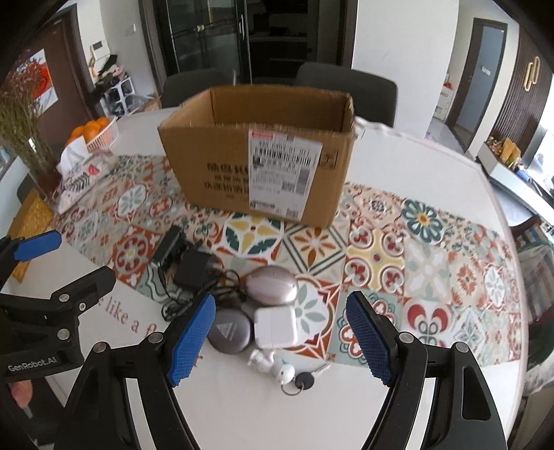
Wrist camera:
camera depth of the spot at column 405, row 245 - 29 cm
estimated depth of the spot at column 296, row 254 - 29 cm
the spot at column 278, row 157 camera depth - 21 cm
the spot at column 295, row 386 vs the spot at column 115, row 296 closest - the spot at column 295, row 386
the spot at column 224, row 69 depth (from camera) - 55 cm
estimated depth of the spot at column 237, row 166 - 24 cm
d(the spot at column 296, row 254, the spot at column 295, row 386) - 17 cm
